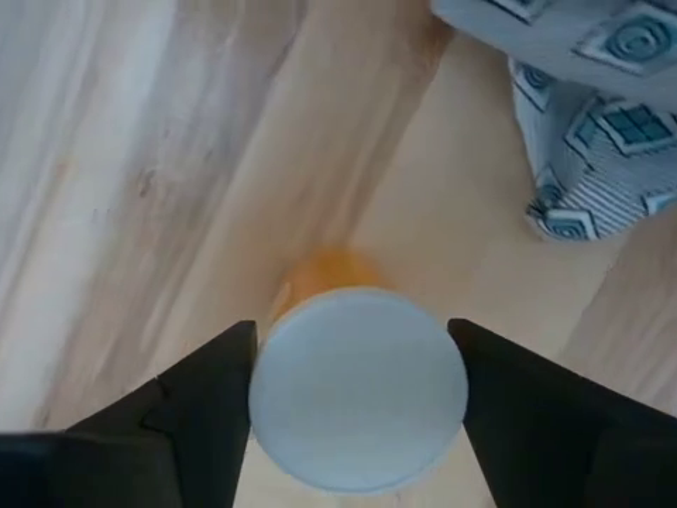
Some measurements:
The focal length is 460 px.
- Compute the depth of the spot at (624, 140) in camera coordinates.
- 13.5 centimetres.
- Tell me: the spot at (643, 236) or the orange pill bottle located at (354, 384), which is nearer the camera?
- The orange pill bottle located at (354, 384).
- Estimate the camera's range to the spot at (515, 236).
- 16.5 centimetres.
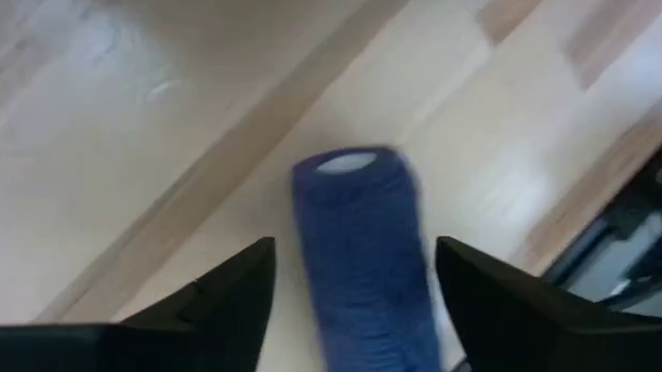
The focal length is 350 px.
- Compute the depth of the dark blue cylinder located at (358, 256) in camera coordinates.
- 10.6 centimetres.
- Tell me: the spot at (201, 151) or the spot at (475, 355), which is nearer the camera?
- The spot at (475, 355).
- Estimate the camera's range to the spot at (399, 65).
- 12.9 centimetres.
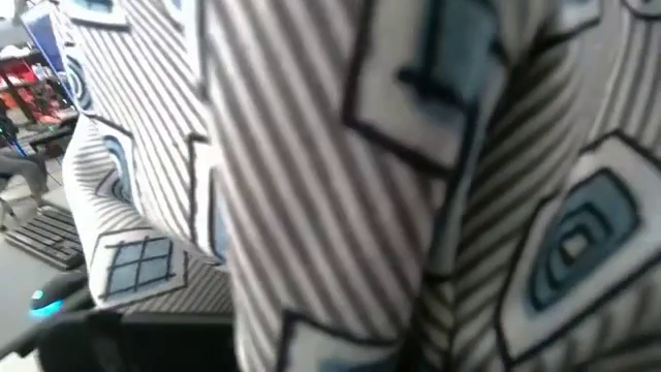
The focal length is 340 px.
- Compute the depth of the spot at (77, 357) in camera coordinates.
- 4.3 centimetres.
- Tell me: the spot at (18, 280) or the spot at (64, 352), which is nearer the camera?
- The spot at (64, 352).
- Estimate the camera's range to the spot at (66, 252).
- 90.0 centimetres.
